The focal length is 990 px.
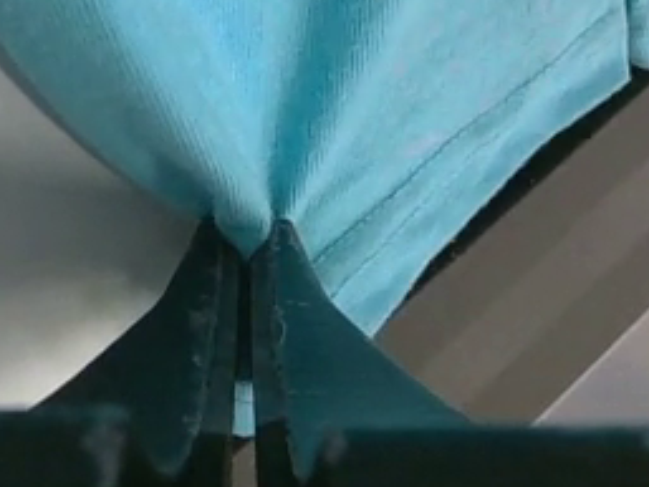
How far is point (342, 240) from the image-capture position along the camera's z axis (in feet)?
0.544

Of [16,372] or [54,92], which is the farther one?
[16,372]

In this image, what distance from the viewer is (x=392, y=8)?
0.434 ft

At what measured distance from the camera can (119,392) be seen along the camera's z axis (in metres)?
0.085

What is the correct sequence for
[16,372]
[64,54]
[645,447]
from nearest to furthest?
[645,447]
[64,54]
[16,372]

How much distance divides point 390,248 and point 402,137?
0.024m

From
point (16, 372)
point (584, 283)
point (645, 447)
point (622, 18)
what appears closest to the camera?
point (645, 447)

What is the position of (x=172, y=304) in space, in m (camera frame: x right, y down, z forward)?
(-0.017, 0.006, 0.108)

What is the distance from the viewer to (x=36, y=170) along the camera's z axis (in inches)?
4.59

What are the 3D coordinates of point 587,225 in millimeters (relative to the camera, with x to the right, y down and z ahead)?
(64, -5, 251)

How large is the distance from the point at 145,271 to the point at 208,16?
4.3cm

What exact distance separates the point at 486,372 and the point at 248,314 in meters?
0.161

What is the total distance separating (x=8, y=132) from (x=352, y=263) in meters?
0.074

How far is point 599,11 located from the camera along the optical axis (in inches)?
7.21

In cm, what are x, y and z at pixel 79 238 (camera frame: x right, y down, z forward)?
(-3.3, -0.1, 13.0)

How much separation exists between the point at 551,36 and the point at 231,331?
10.4 centimetres

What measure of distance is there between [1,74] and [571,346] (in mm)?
228

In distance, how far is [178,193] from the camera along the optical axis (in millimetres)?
134

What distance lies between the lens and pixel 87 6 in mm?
102

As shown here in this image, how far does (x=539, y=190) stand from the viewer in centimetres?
22.1

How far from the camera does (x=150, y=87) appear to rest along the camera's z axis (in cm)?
11.5

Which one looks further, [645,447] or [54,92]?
[54,92]
